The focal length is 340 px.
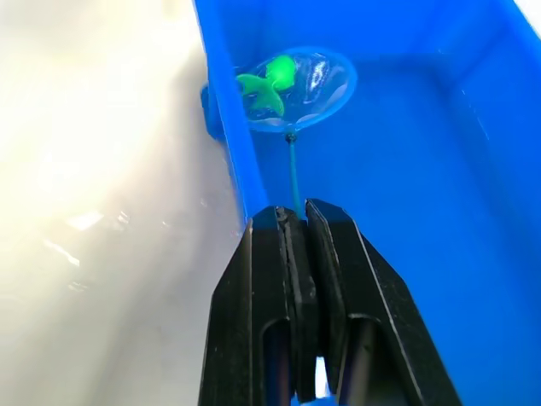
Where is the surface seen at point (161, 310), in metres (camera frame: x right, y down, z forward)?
(-0.061, 0.060, 0.187)

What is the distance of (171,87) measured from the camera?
250 mm

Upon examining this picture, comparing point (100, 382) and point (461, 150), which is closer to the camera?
point (100, 382)

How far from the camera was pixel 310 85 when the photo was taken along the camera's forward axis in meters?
0.194

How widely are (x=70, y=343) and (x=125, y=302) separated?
0.032 meters

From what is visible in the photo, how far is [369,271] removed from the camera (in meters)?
0.062

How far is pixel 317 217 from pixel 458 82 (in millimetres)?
234

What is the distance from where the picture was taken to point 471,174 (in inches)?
9.26

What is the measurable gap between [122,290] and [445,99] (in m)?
0.262

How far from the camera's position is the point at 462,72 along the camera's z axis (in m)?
0.242

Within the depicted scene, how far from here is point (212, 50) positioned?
0.151 meters

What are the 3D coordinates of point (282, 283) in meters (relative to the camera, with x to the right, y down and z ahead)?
(0.002, 0.014, 0.060)

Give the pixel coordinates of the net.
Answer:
(299,84)

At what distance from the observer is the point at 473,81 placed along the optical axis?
236mm

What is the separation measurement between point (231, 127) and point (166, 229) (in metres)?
0.098

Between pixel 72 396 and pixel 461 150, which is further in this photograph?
pixel 461 150

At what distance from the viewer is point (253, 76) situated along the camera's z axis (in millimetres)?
189
